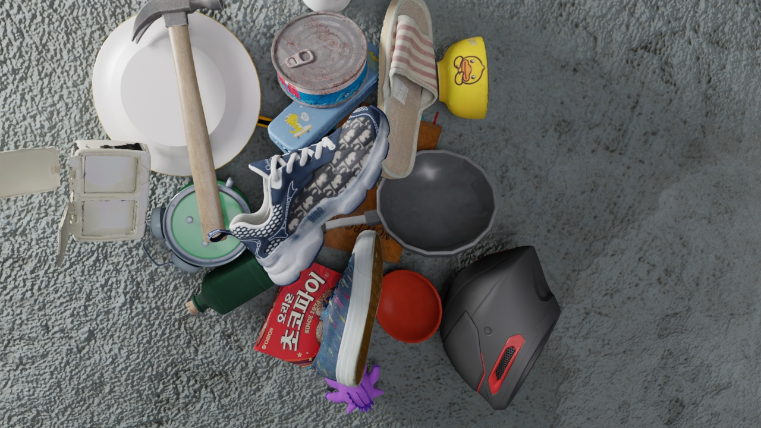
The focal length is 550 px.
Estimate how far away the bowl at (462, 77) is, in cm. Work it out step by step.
Edge pixels: (462, 39), (466, 118)
Physical span ≈ 11.7 cm
Span in pixels = √((466 − 462)² + (118 − 39)²) = 79 px
Depth = focal length × physical span ÷ span in pixels = 550 × 11.7 ÷ 79 = 81.5 cm
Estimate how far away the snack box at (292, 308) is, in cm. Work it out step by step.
Edge pixels: (317, 263), (282, 360)
Physical span ≈ 16.1 cm
Span in pixels = √((317 − 282)² + (360 − 263)²) = 103 px
Depth = focal length × physical span ÷ span in pixels = 550 × 16.1 ÷ 103 = 86.0 cm
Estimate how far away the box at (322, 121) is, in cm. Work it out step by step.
Edge pixels: (269, 138), (378, 53)
Physical span ≈ 19.4 cm
Span in pixels = √((378 − 269)² + (138 − 53)²) = 138 px
Depth = focal length × physical span ÷ span in pixels = 550 × 19.4 ÷ 138 = 77.3 cm
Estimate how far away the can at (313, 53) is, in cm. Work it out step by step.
Edge pixels: (271, 58), (367, 58)
Physical span ≈ 13.2 cm
Span in pixels = 367 − 271 = 96 px
Depth = focal length × physical span ÷ span in pixels = 550 × 13.2 ÷ 96 = 75.6 cm
